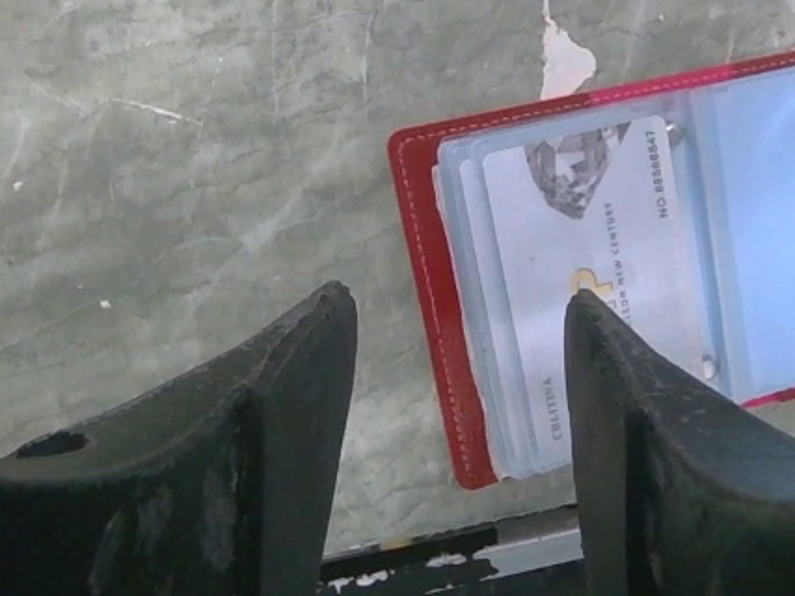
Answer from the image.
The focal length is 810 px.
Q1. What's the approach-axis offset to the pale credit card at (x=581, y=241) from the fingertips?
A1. 5.0 centimetres

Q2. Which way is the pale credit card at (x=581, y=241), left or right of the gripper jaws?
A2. right

